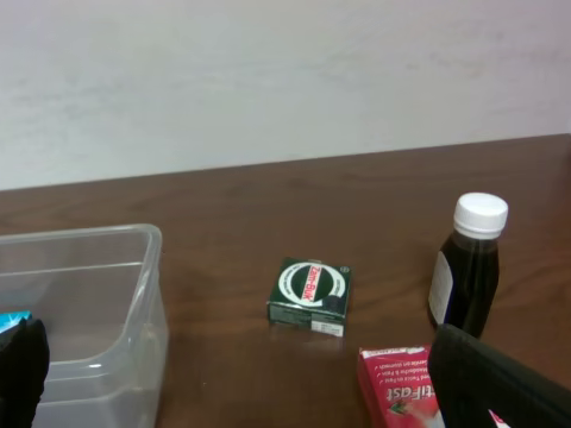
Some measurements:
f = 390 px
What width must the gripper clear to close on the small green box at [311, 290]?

around 2.3 inches

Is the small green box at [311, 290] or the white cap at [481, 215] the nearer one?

the white cap

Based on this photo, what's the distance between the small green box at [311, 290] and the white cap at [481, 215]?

around 5.4 inches

